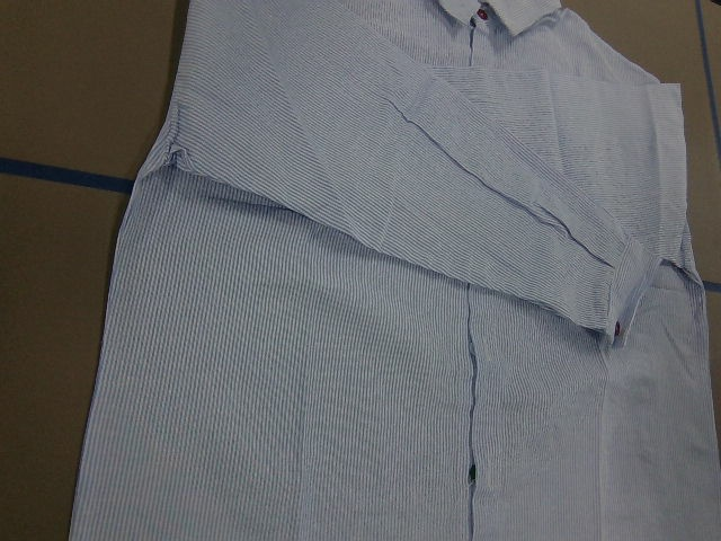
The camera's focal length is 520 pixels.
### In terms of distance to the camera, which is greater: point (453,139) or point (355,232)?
point (453,139)

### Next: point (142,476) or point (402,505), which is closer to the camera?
point (142,476)

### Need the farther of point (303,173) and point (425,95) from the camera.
point (425,95)

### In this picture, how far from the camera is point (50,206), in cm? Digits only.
32.4

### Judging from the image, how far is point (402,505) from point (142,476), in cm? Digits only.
17.4

